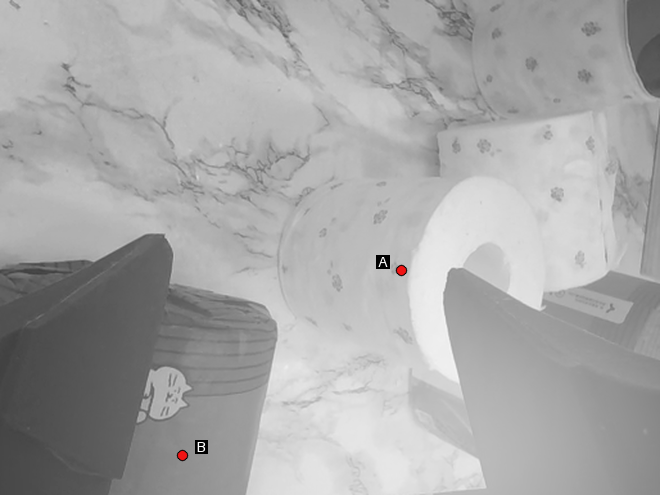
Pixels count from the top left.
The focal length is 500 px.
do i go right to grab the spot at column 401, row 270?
yes
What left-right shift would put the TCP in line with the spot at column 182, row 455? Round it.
4cm left
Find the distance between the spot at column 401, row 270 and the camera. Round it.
23cm
